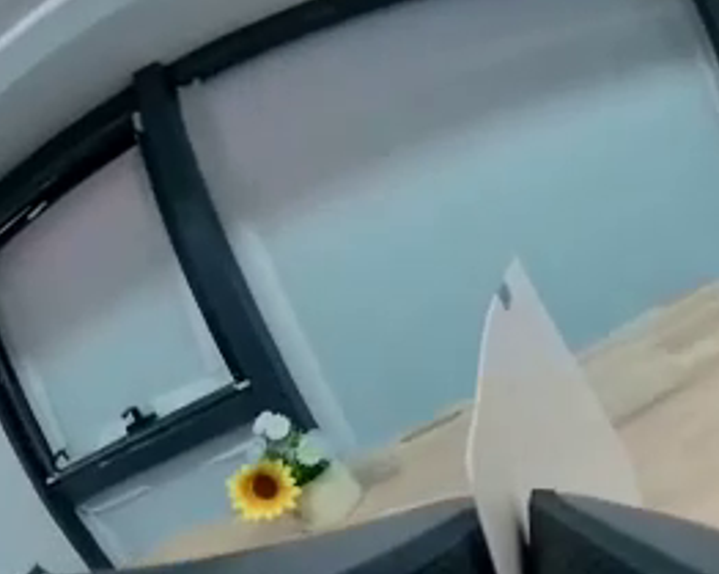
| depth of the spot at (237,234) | 46 inches. |
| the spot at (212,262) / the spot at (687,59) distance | 61 inches. |
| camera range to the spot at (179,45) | 41 inches. |
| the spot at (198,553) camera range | 29 inches. |
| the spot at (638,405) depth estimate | 17 inches. |
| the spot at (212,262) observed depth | 42 inches. |
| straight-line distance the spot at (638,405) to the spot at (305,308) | 35 inches. |
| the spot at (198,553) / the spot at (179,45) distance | 45 inches. |
